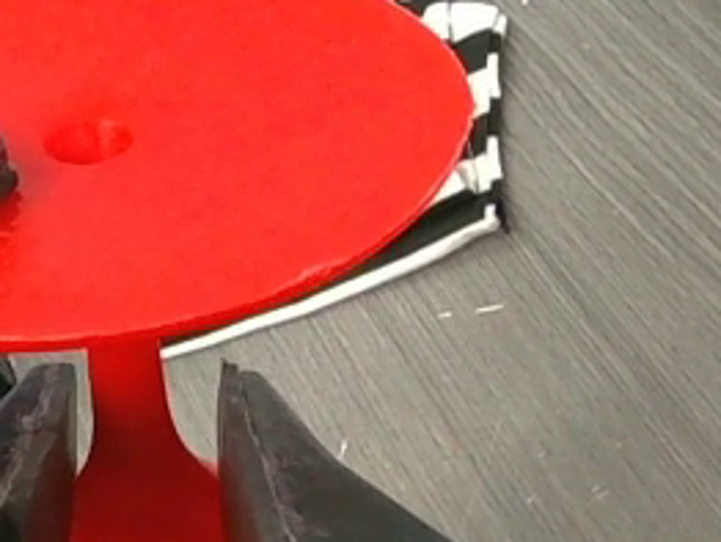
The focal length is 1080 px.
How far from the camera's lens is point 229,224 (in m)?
0.103

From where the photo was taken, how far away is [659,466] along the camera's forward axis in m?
0.386

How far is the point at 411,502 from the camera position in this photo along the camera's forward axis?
0.410 metres

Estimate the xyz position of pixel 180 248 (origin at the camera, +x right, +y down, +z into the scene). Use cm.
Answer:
(-1.7, -0.2, 10.0)

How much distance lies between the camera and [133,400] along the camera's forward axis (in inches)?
4.97

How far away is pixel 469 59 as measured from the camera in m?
0.458

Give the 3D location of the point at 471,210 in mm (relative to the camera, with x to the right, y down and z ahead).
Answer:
(41, -23, 426)

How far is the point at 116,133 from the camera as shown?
0.368 feet

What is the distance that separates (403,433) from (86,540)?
0.959 ft

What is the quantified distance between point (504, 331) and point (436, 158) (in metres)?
0.317

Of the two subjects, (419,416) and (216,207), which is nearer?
(216,207)

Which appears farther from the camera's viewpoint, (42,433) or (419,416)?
(419,416)

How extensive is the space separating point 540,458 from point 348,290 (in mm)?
101

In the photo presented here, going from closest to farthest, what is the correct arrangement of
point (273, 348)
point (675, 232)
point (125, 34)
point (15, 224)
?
point (15, 224)
point (125, 34)
point (675, 232)
point (273, 348)

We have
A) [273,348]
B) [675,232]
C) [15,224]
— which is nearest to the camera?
[15,224]

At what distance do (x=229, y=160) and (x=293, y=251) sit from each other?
15 mm

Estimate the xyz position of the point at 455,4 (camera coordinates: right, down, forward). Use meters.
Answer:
(0.039, -0.114, 0.476)

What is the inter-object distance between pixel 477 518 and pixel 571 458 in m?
0.039

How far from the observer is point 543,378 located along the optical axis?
41.1 cm

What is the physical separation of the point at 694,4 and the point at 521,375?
0.161 m

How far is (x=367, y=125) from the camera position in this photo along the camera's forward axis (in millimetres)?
114

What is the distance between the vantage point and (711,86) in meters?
0.431
